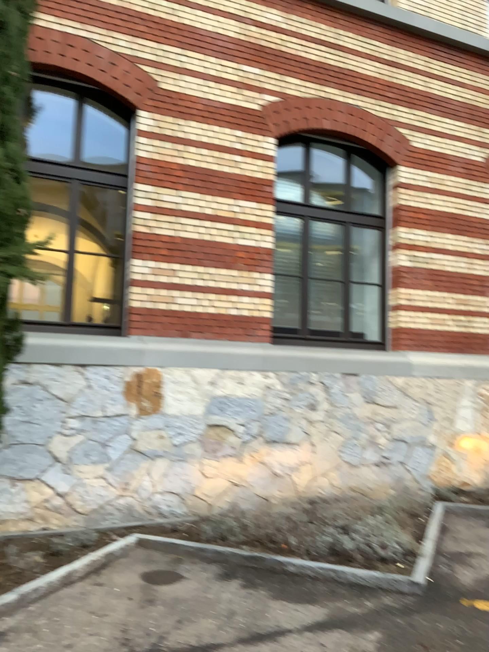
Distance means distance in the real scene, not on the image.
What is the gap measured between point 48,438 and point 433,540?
3.39 m

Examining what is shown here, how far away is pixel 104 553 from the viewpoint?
13.9 feet

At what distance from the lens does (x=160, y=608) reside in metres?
3.35

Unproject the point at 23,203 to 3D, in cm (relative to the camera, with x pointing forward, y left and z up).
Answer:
(366, 148, 77)

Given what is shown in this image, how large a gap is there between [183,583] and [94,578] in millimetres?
646

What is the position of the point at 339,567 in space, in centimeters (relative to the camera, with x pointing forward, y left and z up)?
(391, -69, -179)

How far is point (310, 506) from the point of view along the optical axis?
4.71 meters

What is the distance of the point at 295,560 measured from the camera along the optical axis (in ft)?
13.1

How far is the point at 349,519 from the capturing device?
14.8ft

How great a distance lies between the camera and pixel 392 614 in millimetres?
3273

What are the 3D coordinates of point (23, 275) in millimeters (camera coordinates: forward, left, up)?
(3584, 1454, 289)

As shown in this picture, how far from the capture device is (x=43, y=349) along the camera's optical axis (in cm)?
497

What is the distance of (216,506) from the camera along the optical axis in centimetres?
483

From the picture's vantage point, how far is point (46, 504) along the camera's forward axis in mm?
4793
